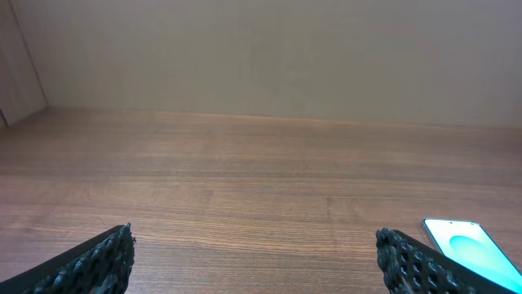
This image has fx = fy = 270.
Operator: How far must you still advance to be level with the phone?
Robot: 16.7 cm along the approach axis.
Operator: Camera view: the phone left or right of the gripper?
Robot: I'd say right.
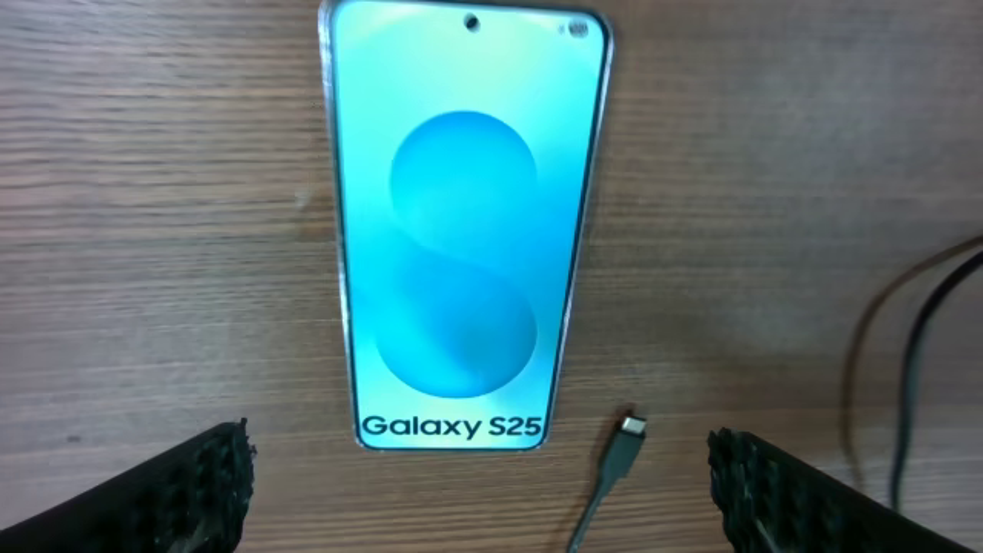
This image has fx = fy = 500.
Operator: How far must you still advance to be level with the phone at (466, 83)?
Robot: 6.6 cm along the approach axis.
